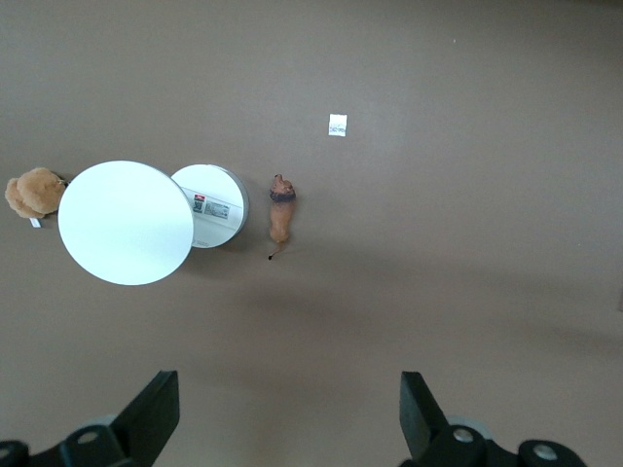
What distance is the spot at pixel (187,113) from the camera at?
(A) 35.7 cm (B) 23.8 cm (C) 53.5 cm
C

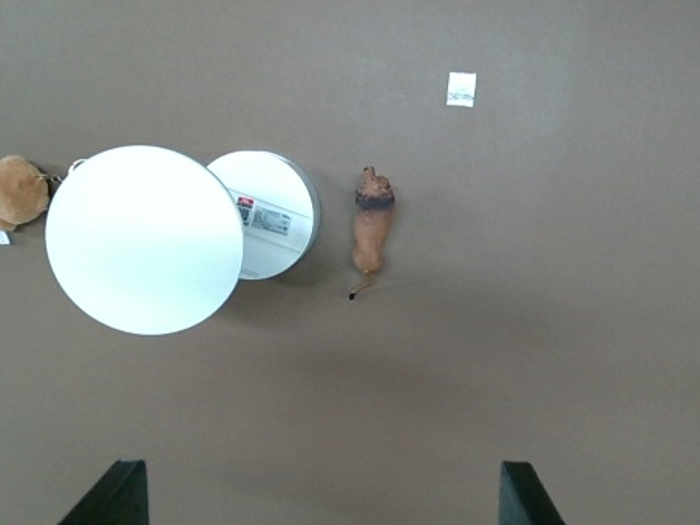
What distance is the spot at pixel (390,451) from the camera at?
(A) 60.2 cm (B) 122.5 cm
A

